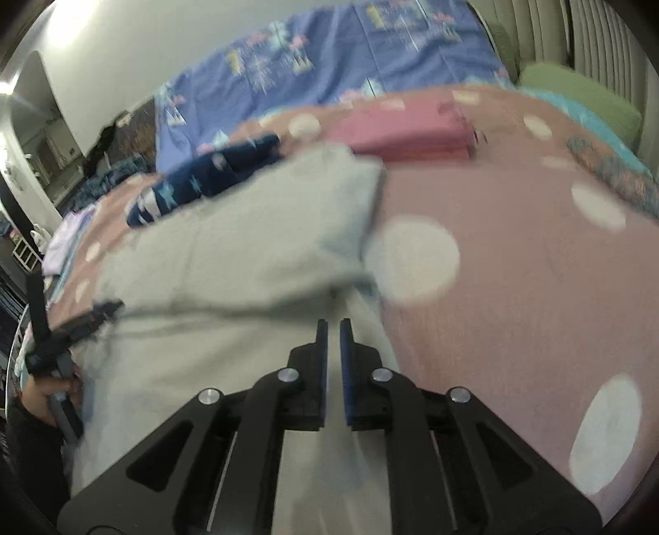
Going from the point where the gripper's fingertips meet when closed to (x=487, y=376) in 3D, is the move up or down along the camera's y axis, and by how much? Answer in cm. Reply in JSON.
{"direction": "down", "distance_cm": 2.1}

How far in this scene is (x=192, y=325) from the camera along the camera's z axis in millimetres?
186

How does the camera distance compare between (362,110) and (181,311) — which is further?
(362,110)

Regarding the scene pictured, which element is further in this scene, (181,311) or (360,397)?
(181,311)

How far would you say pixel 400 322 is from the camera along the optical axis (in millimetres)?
134

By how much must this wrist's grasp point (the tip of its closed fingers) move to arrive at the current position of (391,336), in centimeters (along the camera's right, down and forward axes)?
(3.3, 0.4, 0.2)

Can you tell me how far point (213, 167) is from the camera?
0.337 metres

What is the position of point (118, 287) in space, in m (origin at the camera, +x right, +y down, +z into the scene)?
(-0.308, 0.036, 0.272)

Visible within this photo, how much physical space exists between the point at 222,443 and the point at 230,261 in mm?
184

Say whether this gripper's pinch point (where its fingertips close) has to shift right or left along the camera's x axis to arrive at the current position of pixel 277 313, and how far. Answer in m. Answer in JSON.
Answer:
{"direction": "left", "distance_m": 0.036}

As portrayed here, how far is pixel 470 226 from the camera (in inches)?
6.38

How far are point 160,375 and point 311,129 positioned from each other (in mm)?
519

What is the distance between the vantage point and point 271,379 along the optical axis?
77mm

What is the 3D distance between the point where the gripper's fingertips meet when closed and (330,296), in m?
0.034

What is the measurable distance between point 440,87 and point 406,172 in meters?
0.537

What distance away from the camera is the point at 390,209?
19.8 cm

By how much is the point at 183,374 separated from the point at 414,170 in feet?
0.913

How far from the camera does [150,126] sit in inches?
33.42

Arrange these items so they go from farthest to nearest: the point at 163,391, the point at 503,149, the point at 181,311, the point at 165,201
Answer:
the point at 165,201, the point at 503,149, the point at 181,311, the point at 163,391

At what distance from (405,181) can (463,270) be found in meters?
0.116

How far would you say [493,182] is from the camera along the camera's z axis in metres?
0.192

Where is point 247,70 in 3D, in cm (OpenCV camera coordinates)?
(-32.0, -74.9, 73.9)

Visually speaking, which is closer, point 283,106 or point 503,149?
point 503,149

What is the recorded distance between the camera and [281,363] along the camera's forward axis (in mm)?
140

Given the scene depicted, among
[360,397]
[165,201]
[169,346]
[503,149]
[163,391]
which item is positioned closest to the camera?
[360,397]

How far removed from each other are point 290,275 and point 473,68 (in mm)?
986

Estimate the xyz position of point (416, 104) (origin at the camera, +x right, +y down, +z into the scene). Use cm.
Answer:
(18.1, -33.0, 43.4)
